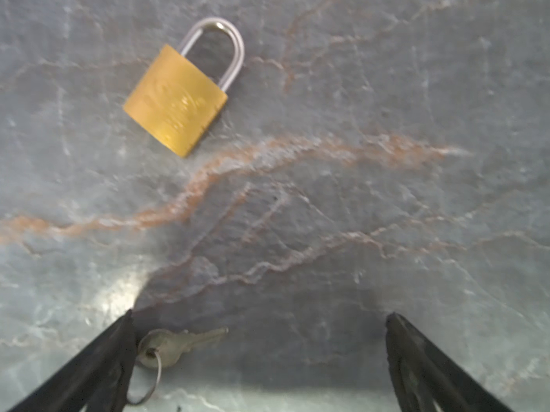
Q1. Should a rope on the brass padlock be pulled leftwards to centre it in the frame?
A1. no

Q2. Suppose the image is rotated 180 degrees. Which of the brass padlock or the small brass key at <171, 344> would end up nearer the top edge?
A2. the small brass key

